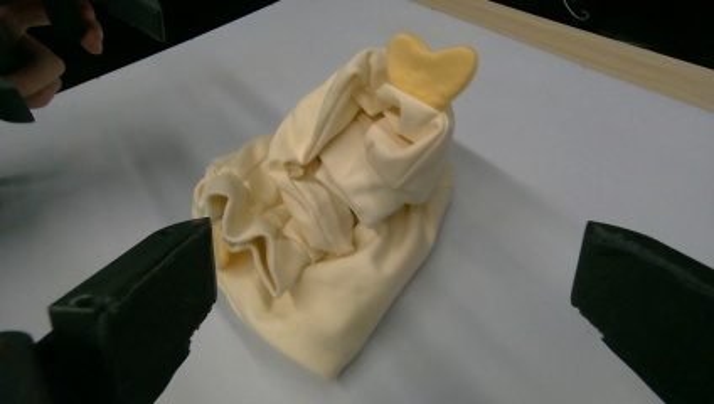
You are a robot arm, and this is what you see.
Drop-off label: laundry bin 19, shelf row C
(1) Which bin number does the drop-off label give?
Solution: The label gives bin number 19.
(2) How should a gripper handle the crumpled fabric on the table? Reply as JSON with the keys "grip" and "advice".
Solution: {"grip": "gentle pinch", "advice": "Pinch a raised fold and lift slowly so the loose fabric does not snag or slip."}
(3) Please tell me the depth of the cloth located at x=337, y=219 as seen from the camera. Answer in a sentence.
Solution: I'd estimate 20.7 cm.
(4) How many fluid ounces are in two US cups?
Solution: 16 fluid ounces
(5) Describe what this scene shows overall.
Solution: A crumpled, cream-coloured piece of fabric sits in a heap on a pale tabletop, with a yellow piece sticking up at its top. Dark gripper jaws frame it on the left and right. Part of a hand is visible in the upper left corner.
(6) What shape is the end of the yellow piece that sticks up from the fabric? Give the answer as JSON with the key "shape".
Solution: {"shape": "heart-like, with two rounded lobes"}
